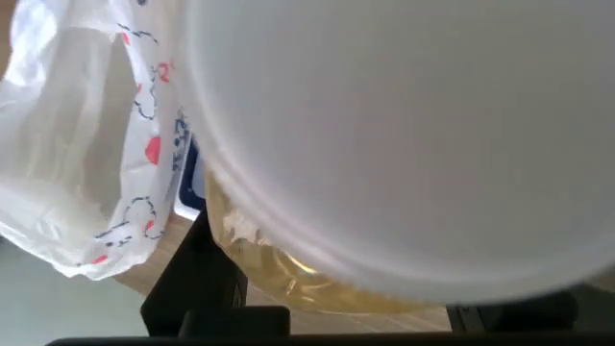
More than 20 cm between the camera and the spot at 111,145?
yes
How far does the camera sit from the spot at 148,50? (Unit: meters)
~0.246 m
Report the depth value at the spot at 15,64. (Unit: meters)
~0.337 m
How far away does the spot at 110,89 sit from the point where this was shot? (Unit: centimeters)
~38.3 cm
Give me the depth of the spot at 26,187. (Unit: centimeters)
~33.7 cm
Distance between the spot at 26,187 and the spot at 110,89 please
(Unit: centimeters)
~14.1 cm
